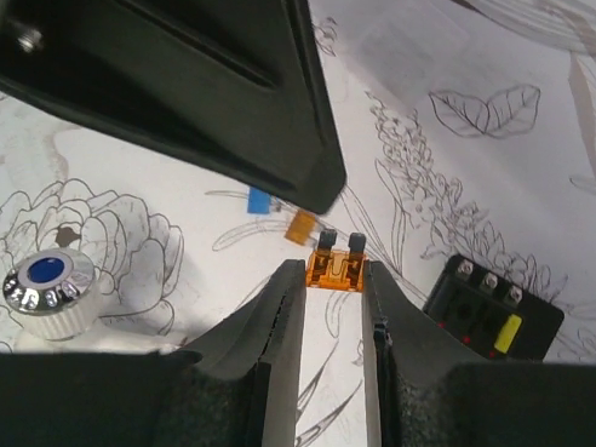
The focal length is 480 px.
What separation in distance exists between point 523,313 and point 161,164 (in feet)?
0.753

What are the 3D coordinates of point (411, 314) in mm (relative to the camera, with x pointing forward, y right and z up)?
(98, 24, -19)

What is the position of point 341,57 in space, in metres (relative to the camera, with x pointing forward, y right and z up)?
(0.291, 0.027, 0.103)

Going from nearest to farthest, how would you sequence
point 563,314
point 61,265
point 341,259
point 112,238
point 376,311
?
point 376,311, point 341,259, point 61,265, point 563,314, point 112,238

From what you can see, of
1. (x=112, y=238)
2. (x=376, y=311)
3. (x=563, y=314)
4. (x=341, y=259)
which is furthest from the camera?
(x=112, y=238)

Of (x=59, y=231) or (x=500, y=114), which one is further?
(x=59, y=231)

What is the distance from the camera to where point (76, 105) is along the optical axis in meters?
0.087

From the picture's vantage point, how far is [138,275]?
11.54 inches

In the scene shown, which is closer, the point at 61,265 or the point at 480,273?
the point at 61,265

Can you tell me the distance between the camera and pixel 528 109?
0.271 meters

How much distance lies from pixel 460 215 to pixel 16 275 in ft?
0.751

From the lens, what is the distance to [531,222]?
26.4cm

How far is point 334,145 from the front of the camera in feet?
0.375

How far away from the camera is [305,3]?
0.097 metres

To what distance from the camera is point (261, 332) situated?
0.291ft

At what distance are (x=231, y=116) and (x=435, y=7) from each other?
235mm

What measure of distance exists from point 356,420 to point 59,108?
23.5 cm

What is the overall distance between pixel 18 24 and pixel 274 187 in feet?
0.190

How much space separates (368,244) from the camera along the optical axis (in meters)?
0.276

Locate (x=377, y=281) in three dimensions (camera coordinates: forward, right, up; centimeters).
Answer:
(12.0, 2.0, -1.5)

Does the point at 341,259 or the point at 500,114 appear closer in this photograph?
the point at 341,259

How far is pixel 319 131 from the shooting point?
0.111 meters

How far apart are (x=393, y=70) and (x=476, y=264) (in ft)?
0.415
